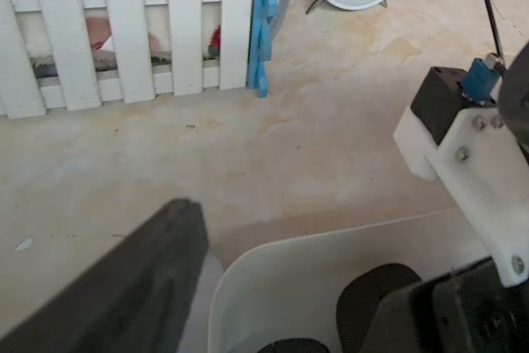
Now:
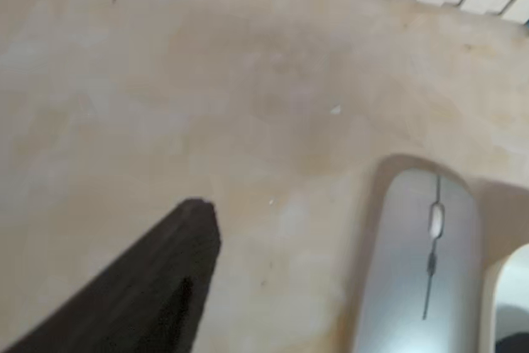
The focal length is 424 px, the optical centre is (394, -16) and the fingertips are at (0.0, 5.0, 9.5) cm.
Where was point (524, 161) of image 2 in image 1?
[256, 206]
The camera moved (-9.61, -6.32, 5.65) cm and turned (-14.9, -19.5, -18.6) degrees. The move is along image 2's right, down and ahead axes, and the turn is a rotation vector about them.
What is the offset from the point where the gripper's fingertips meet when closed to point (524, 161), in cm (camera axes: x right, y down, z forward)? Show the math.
In image 1: (256, 206)
Lens distortion: small
Corrected for the turn = (256, 206) rotated by (14.9, 19.5, 18.6) degrees = (371, 46)
Shift in x = 371 - 524 = -153 px
Pixels from centre = 371 - 394 = -23 px
Depth = (focal length * move right - pixels from centre * move ahead) / shift = (424 * (-9.61) - (-23) * 5.65) / (-153) = (-4074.64 - (-129.95)) / (-153) = -3944.69 / (-153) = 25.8 cm
Right of the camera: about 7.9 cm
Down from the camera: about 10.1 cm
From the fingertips = (right, down, depth) - fingertips = (7.9, 10.1, 25.8) - (0.0, 5.0, 9.5) = (7.9, 5.1, 16.3) cm
Is that point where the fingertips would close? no
